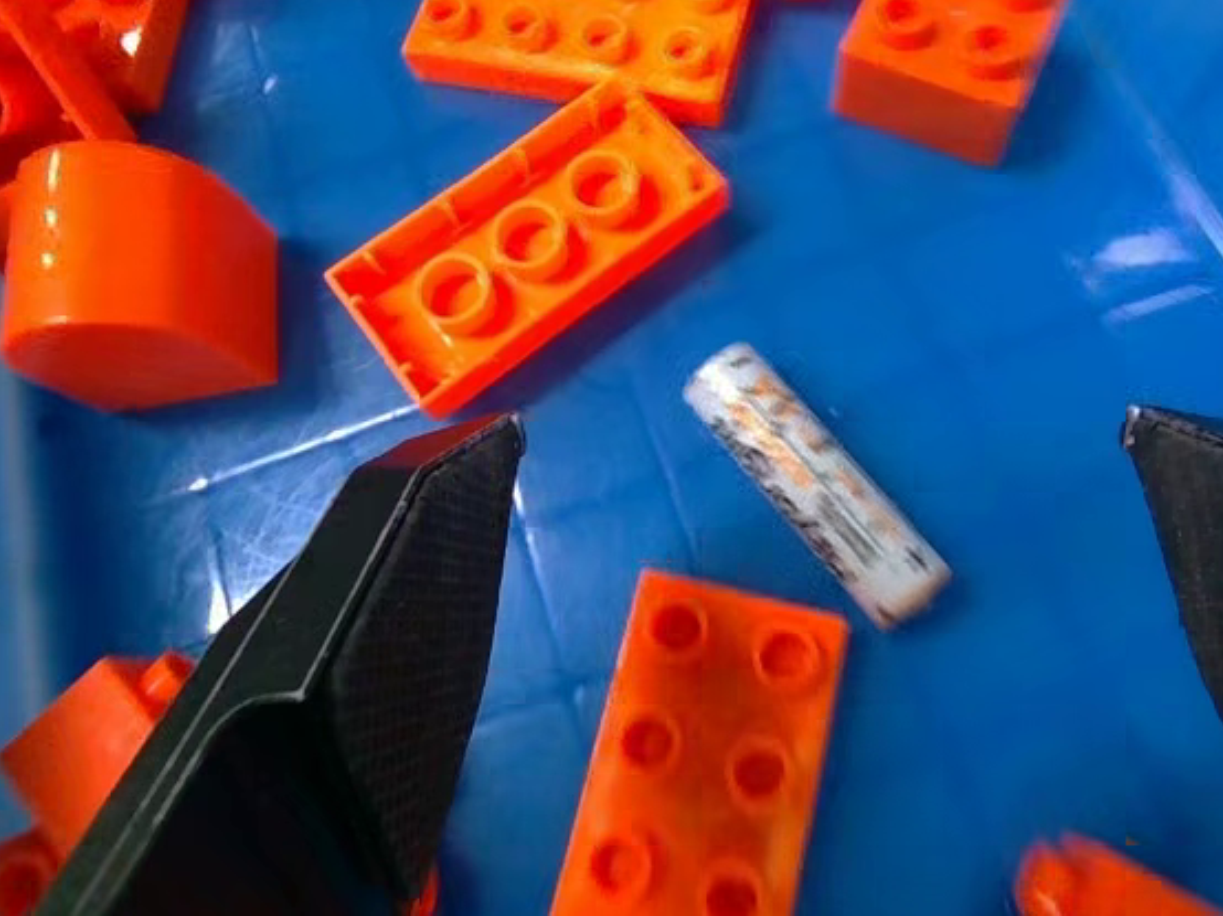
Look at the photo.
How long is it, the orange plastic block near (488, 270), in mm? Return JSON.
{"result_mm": 61}
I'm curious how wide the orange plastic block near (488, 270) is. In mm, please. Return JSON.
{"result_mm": 31}
